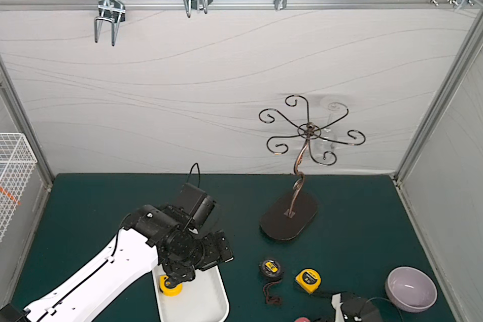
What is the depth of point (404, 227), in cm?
112.2
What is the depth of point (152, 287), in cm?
90.1
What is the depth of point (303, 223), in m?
1.089
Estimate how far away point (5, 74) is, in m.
0.958
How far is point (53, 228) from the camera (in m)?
1.104
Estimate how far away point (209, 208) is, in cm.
64.0
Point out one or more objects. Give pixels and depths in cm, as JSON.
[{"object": "aluminium top rail", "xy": [101, 2], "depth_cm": 79.7}, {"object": "black metal jewelry stand", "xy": [289, 218], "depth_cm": 111.0}, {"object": "metal double hook", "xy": [111, 8], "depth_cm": 79.6}]
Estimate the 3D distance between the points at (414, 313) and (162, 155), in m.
0.838
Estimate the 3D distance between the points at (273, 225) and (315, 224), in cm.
13.2
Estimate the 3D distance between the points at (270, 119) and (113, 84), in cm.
43.8
